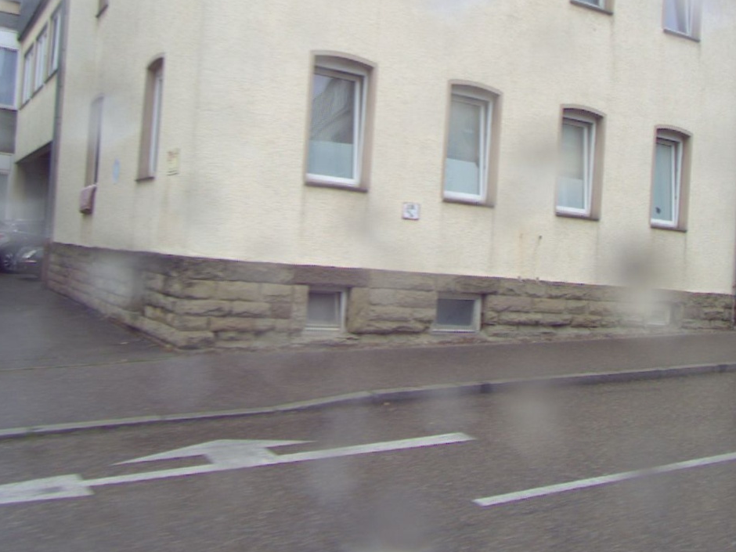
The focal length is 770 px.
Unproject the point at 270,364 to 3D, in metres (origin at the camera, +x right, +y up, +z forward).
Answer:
(-1.14, -0.99, 9.05)

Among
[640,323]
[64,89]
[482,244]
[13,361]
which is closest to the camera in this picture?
[13,361]

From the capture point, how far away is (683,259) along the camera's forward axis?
43.6 ft

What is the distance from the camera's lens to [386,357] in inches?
394

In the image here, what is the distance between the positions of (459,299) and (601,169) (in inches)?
126

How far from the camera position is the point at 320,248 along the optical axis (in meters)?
9.64

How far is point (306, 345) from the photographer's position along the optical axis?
934cm

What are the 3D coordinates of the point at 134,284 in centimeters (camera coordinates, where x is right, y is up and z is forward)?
(-311, -11, 1016)

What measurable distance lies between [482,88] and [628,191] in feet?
10.6

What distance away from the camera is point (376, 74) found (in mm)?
9894

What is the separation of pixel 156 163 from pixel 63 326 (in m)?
2.56

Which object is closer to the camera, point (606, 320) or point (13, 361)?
point (13, 361)

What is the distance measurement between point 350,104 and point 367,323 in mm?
2762

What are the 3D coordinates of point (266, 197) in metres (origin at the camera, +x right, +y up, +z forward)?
(-1.23, 0.91, 9.21)

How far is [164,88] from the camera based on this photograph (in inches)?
372

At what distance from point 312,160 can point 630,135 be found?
5.68m

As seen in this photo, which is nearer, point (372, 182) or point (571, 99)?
point (372, 182)

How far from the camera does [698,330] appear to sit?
1287 centimetres

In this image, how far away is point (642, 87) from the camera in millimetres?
12536

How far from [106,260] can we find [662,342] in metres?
8.27

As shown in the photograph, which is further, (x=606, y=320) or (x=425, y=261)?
(x=606, y=320)

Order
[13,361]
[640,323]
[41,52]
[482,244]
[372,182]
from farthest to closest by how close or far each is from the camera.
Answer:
[41,52]
[640,323]
[482,244]
[372,182]
[13,361]

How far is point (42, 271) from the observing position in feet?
54.8
